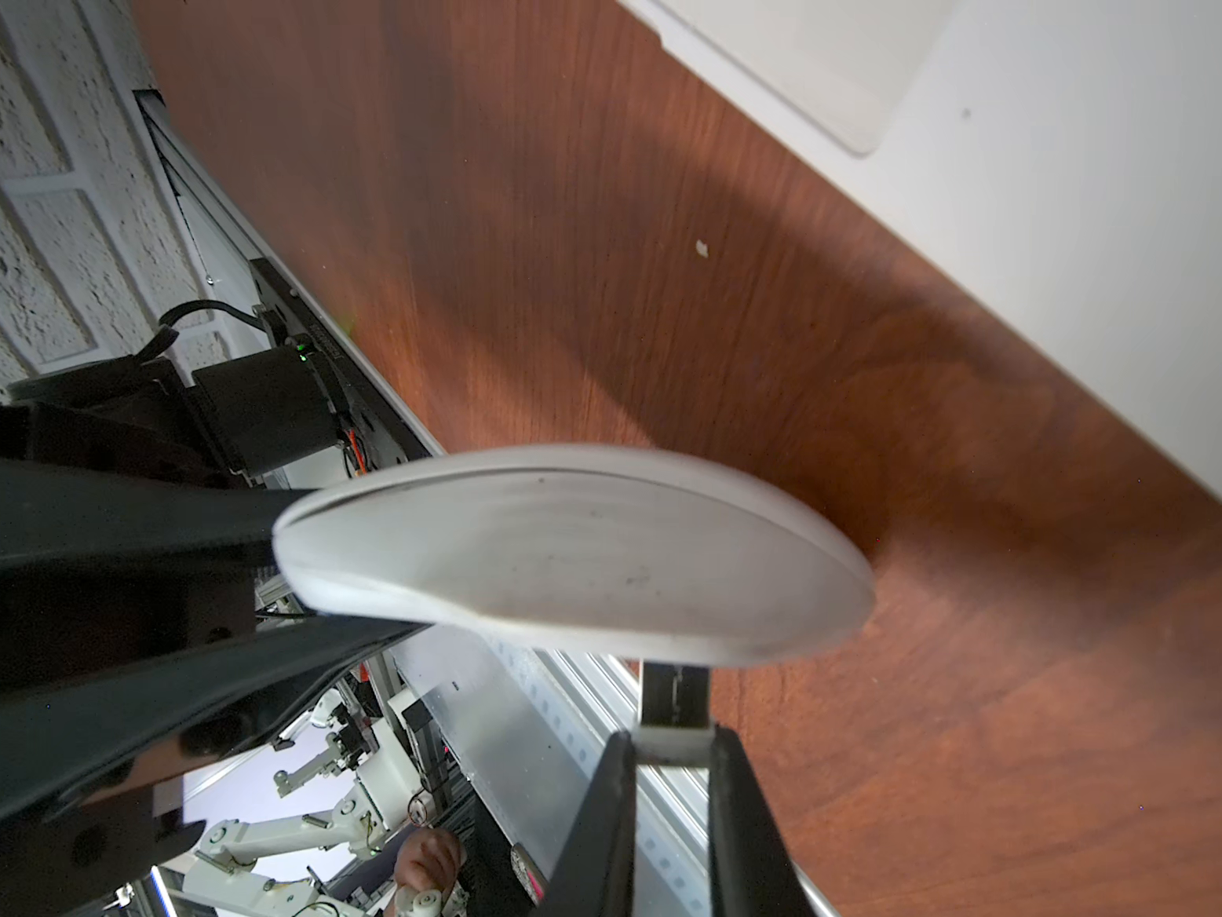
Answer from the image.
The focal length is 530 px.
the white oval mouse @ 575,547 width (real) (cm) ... 3.1
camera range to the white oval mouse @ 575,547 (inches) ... 3.3
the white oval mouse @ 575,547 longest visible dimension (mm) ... 105
